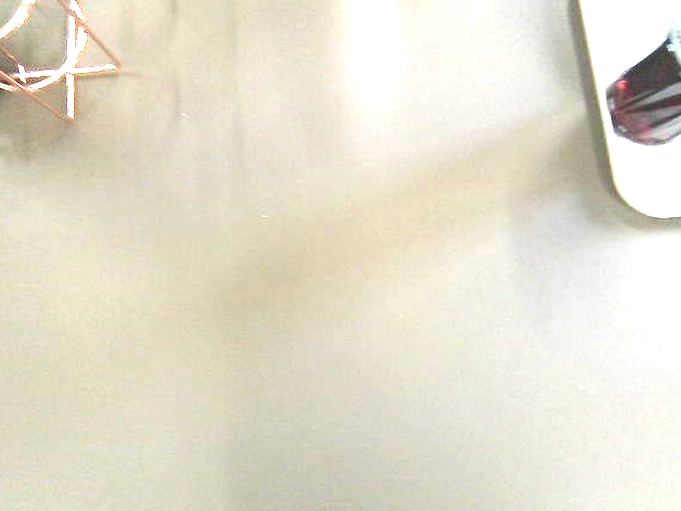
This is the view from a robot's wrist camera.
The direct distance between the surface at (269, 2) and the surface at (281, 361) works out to 28.4 centimeters.
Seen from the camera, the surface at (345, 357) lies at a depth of 40.2 centimeters.
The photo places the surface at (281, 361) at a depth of 40.1 centimeters.
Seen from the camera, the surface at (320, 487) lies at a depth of 38.7 centimeters.
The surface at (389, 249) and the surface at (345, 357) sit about 8.6 centimeters from each other.
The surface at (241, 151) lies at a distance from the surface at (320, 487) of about 25.4 centimeters.
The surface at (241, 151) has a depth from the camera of 42.5 centimeters.
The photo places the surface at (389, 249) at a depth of 41.4 centimeters.
